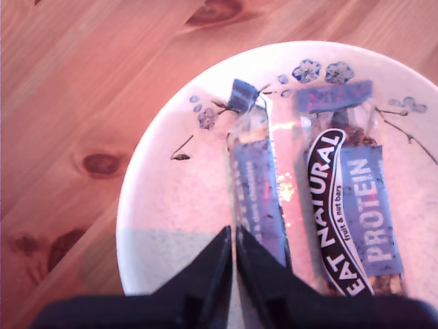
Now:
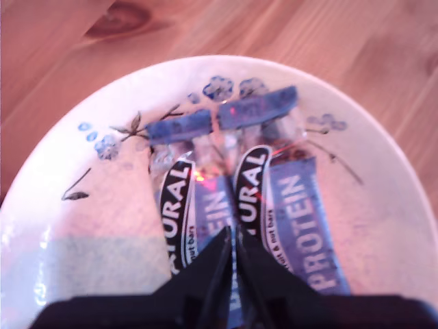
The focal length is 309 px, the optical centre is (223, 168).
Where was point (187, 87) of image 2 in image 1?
[278, 69]
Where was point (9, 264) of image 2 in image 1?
[134, 205]
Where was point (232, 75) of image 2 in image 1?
[321, 58]
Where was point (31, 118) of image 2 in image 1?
[140, 93]
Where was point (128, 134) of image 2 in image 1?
[224, 108]
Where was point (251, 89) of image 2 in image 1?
[337, 72]
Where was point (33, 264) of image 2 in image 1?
[148, 208]
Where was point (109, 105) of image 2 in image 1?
[214, 81]
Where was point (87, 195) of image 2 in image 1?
[189, 157]
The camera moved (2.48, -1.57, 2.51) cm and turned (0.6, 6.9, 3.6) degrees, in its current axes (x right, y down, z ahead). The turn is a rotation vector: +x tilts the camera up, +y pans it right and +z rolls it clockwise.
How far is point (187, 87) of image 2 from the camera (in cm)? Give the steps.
In image 1: (278, 69)
Lens distortion: small
With the camera's turn undone = (278, 69) rotated by (-0.6, -6.9, -3.6) degrees = (234, 72)
Parallax in x = 234 − 187 = 47 px
Pixels from centre = 234 − 223 = 11 px
Depth = (focal length × move right − pixels from centre × move ahead) / parallax = (309 × 2.48 − 11 × 2.51) / 47 = (766.32 − 27.61) / 47 = 738.71 / 47 = 15.7 cm
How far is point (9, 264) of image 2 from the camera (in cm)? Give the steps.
In image 1: (134, 205)
Lens distortion: small
With the camera's turn undone = (134, 205) rotated by (-0.6, -6.9, -3.6) degrees = (95, 217)
Parallax in x = 95 − 9 = 86 px
Pixels from centre = 95 − 223 = -128 px
Depth = (focal length × move right − pixels from centre × move ahead) / parallax = (309 × 2.48 − (-128) × 2.51) / 86 = (766.32 − (-321.28)) / 86 = 1087.6 / 86 = 12.6 cm
